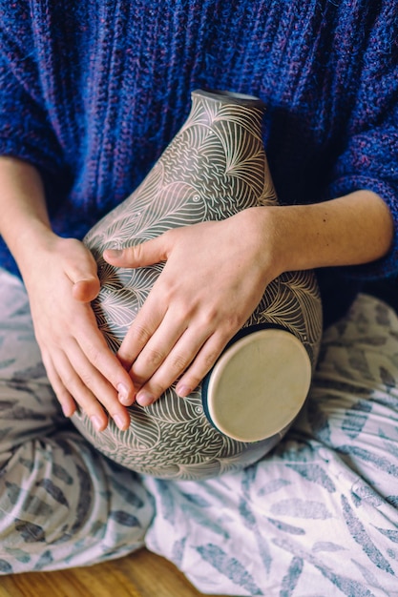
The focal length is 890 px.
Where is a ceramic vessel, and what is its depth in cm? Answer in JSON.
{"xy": [261, 344], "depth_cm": 76.4}
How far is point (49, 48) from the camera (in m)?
0.858
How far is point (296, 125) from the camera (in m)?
0.872
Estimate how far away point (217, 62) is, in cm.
85.7
